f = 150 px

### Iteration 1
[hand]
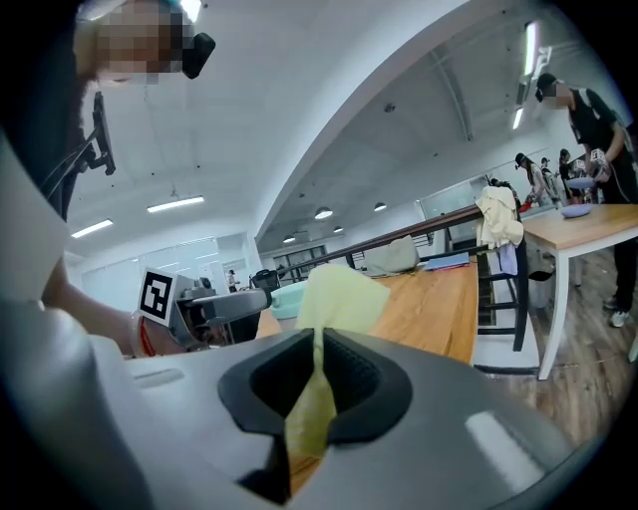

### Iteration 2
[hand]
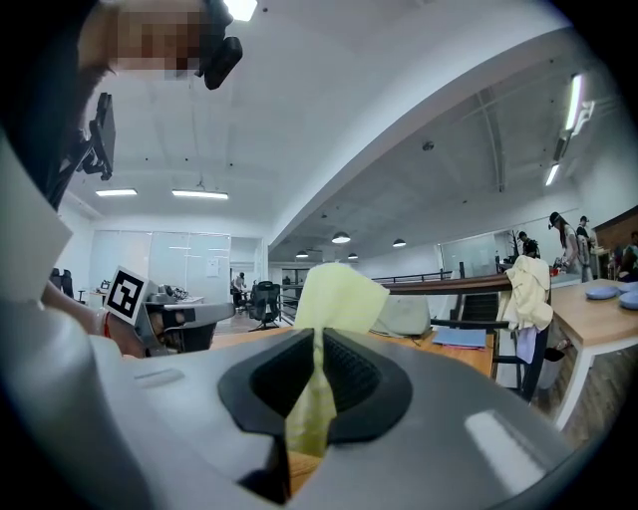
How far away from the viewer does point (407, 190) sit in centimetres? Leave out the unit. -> 334
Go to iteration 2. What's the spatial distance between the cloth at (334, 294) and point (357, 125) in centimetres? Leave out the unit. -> 175
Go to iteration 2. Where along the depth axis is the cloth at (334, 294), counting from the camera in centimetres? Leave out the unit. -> 11
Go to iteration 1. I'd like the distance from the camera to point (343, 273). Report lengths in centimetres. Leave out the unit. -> 12
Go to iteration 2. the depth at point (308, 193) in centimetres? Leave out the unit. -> 207
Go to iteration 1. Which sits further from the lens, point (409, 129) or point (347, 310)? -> point (409, 129)
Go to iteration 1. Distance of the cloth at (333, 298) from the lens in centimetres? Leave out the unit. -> 12
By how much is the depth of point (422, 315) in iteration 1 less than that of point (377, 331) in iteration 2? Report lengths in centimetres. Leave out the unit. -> 37
